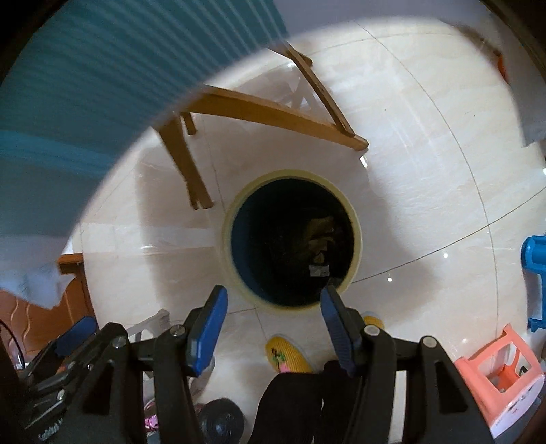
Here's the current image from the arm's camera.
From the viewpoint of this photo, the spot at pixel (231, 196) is 64.4 cm away.
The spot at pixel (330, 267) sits 46.1 cm from the camera.
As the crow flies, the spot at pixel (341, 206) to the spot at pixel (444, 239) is 36.7 cm.
